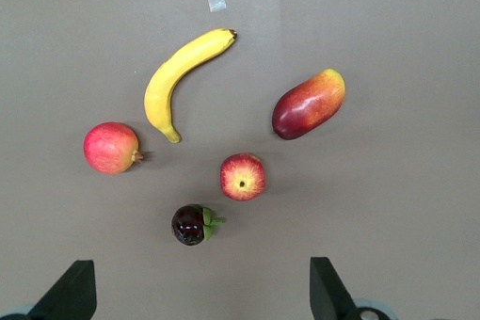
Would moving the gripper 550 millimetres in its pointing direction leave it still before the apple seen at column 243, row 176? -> No
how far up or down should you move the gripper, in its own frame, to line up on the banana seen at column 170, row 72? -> Shift 4.4 inches up.
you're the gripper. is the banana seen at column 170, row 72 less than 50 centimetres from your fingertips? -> Yes
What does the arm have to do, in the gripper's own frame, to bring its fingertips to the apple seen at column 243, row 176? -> It's 1.2 inches to the right, 1.4 inches down and 13.9 inches forward in the gripper's frame.
